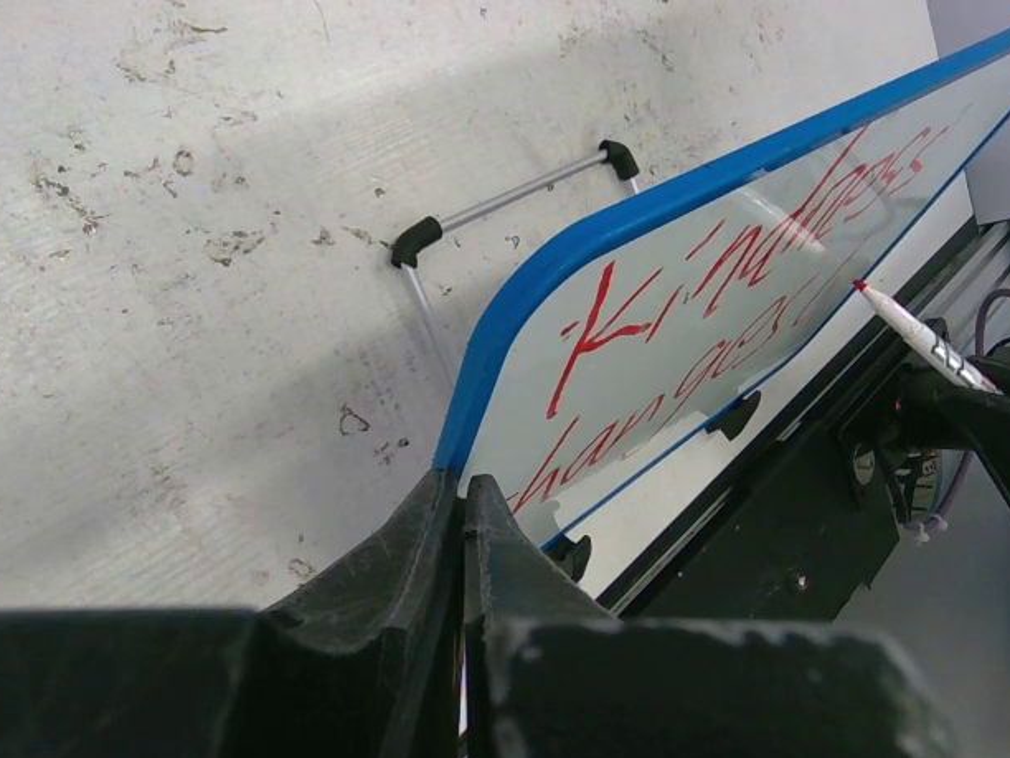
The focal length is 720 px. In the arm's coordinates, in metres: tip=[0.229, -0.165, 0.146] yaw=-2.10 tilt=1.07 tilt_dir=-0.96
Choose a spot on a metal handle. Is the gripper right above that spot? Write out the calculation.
Metal handle: pixel (500, 200)
Spot straight below the gripper: (248, 462)
Offset right in the image ≈ 0.112 m
Offset up in the image ≈ 0.118 m
Image right, in the arm's axes = (cos(yaw), sin(yaw)) = (cos(-2.10), sin(-2.10)) = (-0.505, -0.863)
Image up, in the arm's axes = (-sin(yaw), cos(yaw)) = (0.863, -0.505)
Move = offset right × image right + offset up × image up = 0.112 × (-0.505, -0.863) + 0.118 × (0.863, -0.505) = (0.045, -0.156) m
Goal = tip + move = (0.229, -0.165) + (0.045, -0.156) = (0.274, -0.321) m
Length of the move = √(0.045² + (-0.156)²) = 0.162 m
Lined up (within 0.02 m)? 0.162 ≥ 0.02, so no
